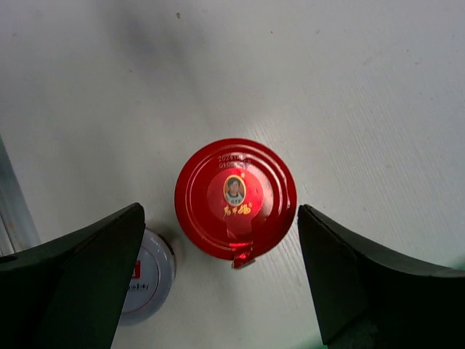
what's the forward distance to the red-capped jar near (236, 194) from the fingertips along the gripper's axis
Estimated 6 mm.
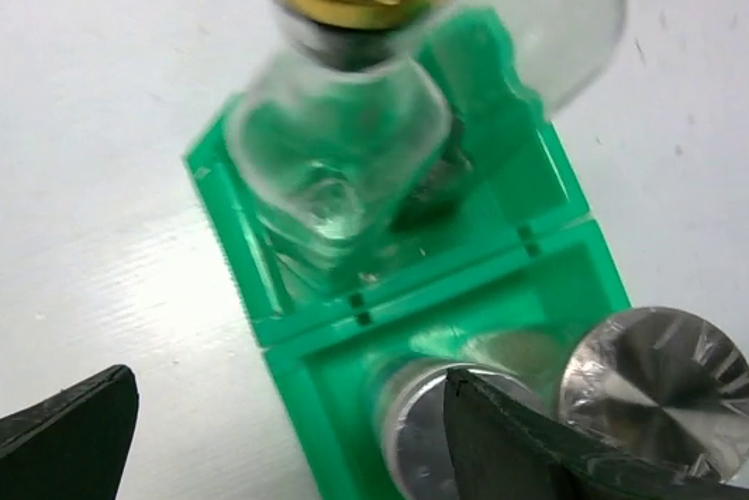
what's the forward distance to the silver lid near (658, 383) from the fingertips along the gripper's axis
Estimated 19 mm.
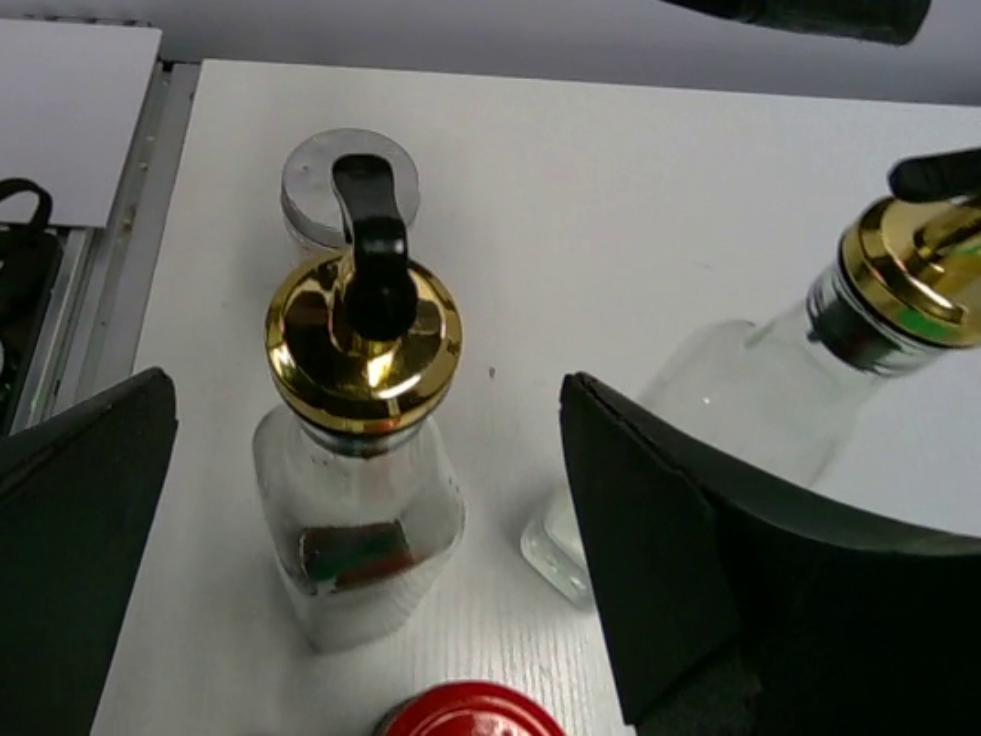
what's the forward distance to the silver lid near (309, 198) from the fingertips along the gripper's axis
Estimated 140 mm.
